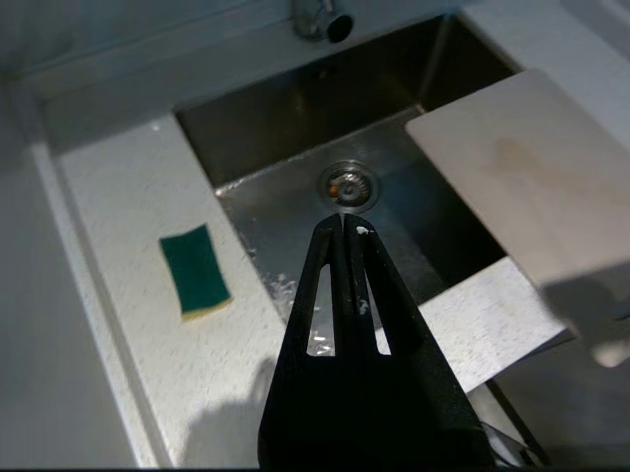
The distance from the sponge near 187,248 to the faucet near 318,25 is 14.3 inches.
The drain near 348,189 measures 4.4 inches across.
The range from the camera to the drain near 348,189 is 31.4 inches.
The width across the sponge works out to 1.9 inches.
